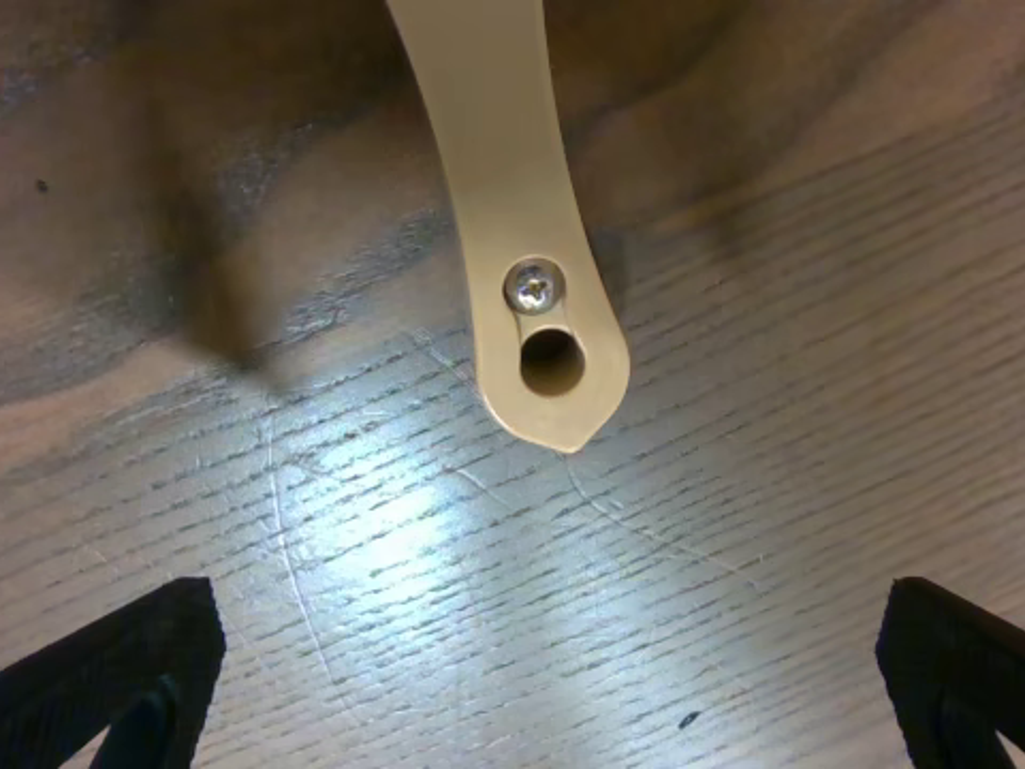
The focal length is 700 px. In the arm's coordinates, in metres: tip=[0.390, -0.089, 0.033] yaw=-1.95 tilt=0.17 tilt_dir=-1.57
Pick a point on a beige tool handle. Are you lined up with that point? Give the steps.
Beige tool handle: pixel (554, 364)
Going straight down, the gripper lands at: (509, 480)
Gap right in the picture ≈ 0.006 m
Gap up in the picture ≈ 0.028 m
Picture right, in the arm's axes = (cos(yaw), sin(yaw)) = (cos(-1.95), sin(-1.95)) = (-0.370, -0.929)
Picture up, in the arm's axes = (-sin(yaw), cos(yaw)) = (0.929, -0.370)
Move = gap right × picture right + gap up × picture up = 0.006 × (-0.370, -0.929) + 0.028 × (0.929, -0.370) = (0.024, -0.016) m
New position = tip + move = (0.390, -0.089) + (0.024, -0.016) = (0.414, -0.105) m
Distance to move = √(0.024² + (-0.016)²) = 0.029 m
Lined up (within 0.02 m)? 0.029 ≥ 0.02, so no
